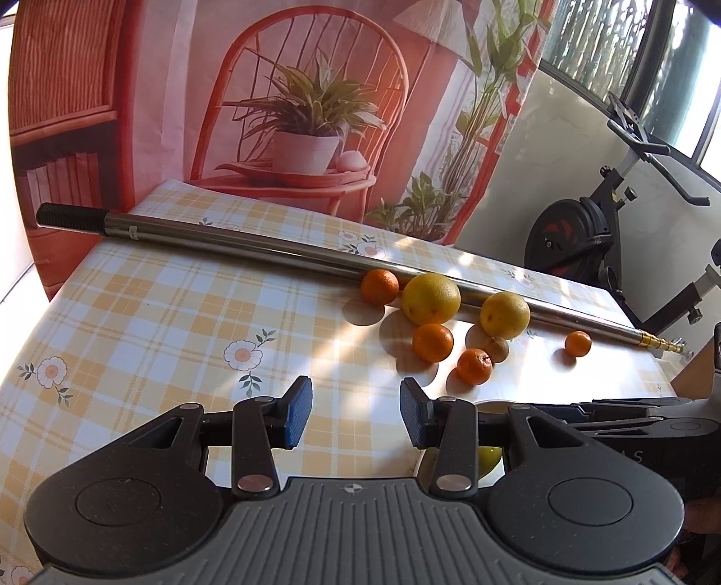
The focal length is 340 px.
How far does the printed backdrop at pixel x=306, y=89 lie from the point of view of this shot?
48.9 cm.
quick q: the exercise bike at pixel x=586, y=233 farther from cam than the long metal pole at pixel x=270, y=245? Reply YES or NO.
YES.
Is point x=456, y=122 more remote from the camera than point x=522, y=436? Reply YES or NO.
YES.
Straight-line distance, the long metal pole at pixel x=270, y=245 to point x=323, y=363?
13.9 cm.
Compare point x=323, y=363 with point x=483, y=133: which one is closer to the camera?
Point x=323, y=363.
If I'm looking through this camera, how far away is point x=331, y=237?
42.8 cm.
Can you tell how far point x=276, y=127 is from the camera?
51.5 cm.
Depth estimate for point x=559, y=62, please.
104.4 cm.
